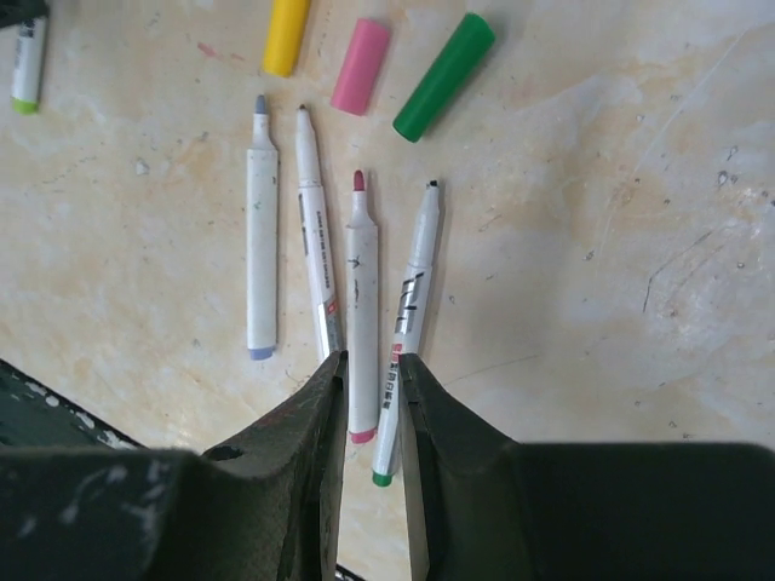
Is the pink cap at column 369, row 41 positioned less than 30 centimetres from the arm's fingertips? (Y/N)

Y

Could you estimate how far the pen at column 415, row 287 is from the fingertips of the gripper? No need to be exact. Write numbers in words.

four centimetres

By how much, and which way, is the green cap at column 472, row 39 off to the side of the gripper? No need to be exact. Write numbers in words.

right: three centimetres

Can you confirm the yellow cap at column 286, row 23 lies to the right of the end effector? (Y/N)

N

